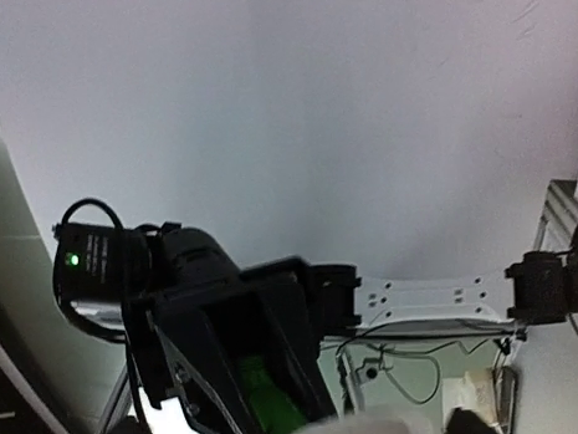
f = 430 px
What's the as-the-crow-flies distance from the spot at (542, 366) to the spot at (356, 72)?
[1] 301 millimeters
[2] 578 millimeters
2
How far into the scene is the spot at (356, 72), counting from the camera?
[1] 542 millimeters
[2] 266 millimeters
1
I want to know how far the spot at (542, 366) is from the camera.
[1] 374 millimeters
[2] 133 millimeters
[3] 223 millimeters
[4] 626 millimeters
4
What's the distance to the spot at (239, 224) from the camera position?
[1] 373 millimeters
[2] 1297 millimeters
[3] 695 millimeters
[4] 200 millimeters
3
Which one is deeper in the image, the spot at (284, 347) or the spot at (400, 188)?
[1] the spot at (400, 188)
[2] the spot at (284, 347)
1
Depth difference? the spot at (35, 183) vs. the spot at (571, 72).
[1] 79 millimeters
[2] 214 millimeters
[3] 48 millimeters
[4] 130 millimeters
2
